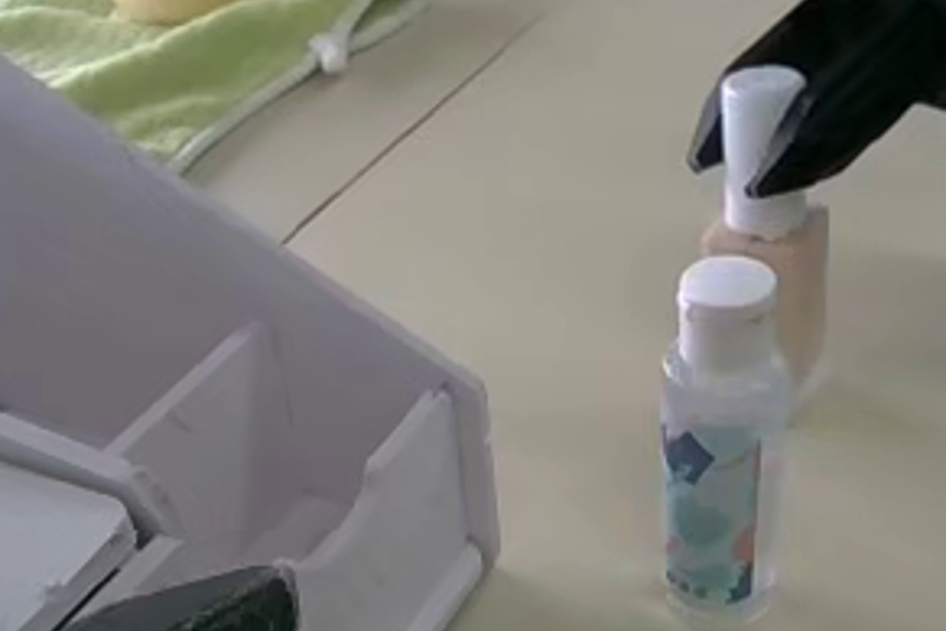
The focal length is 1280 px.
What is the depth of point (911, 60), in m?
0.375
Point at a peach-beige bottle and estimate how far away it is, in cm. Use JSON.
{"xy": [785, 232], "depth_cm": 39.6}
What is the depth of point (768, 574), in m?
0.354
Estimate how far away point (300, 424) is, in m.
0.355
